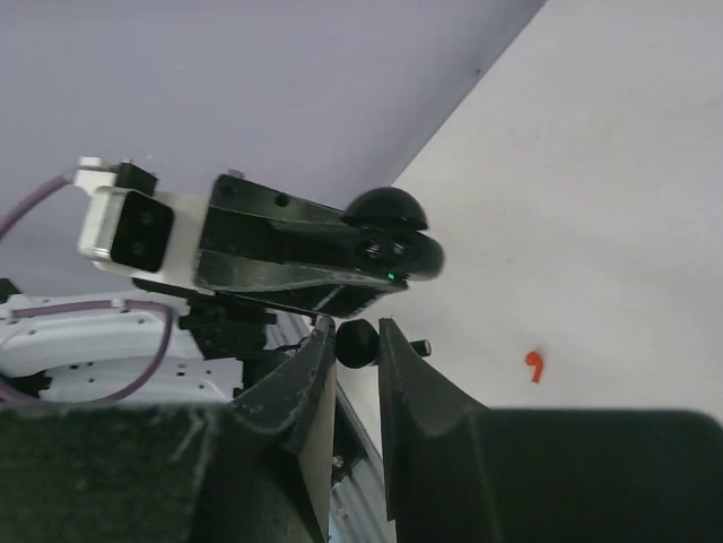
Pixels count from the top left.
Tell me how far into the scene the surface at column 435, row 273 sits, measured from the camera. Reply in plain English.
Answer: Relative to the camera, the surface at column 435, row 273 sits at a depth of 21.3 cm.
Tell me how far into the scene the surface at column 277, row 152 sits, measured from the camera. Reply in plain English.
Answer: Relative to the camera, the surface at column 277, row 152 sits at a depth of 72.3 cm.
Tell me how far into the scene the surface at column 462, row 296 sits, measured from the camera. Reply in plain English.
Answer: Relative to the camera, the surface at column 462, row 296 sits at a depth of 54.3 cm.
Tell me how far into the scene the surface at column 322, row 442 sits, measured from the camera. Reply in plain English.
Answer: Relative to the camera, the surface at column 322, row 442 sits at a depth of 7.7 cm.
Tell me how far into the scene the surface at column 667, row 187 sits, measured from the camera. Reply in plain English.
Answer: Relative to the camera, the surface at column 667, row 187 sits at a depth of 44.0 cm.
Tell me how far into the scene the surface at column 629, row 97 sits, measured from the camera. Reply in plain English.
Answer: Relative to the camera, the surface at column 629, row 97 sits at a depth of 51.8 cm.
